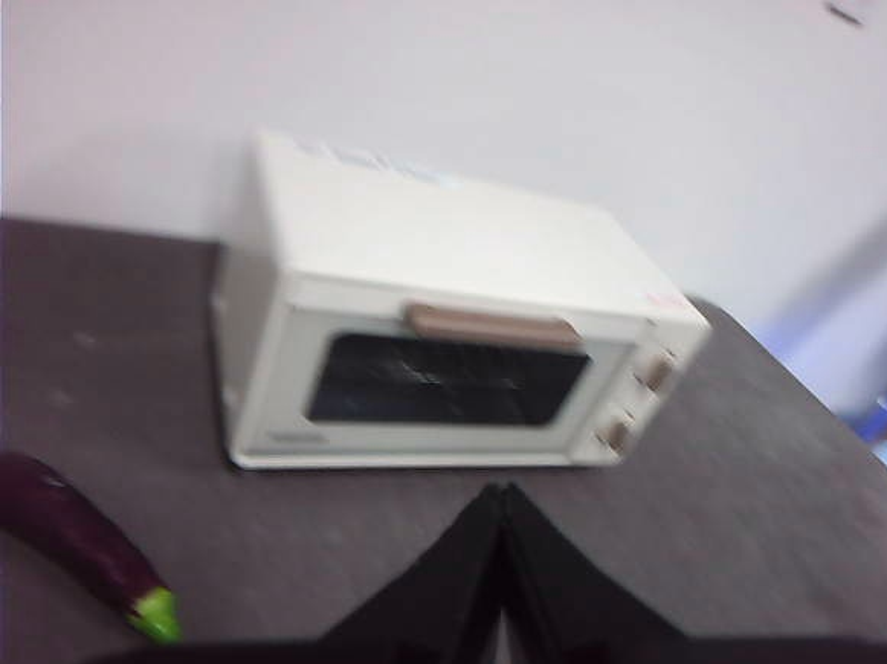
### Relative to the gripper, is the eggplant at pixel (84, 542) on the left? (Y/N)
Y

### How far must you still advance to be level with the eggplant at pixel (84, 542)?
About 0.240 meters.

